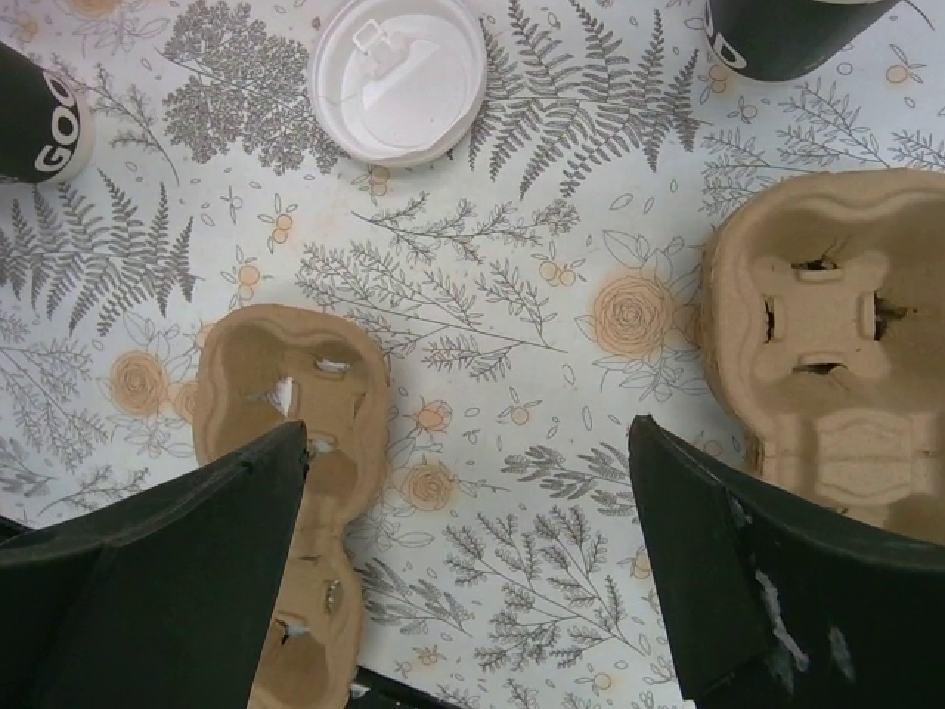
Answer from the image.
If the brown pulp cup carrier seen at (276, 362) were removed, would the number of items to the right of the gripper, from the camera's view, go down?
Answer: No.
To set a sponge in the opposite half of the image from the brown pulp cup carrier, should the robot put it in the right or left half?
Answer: Right.
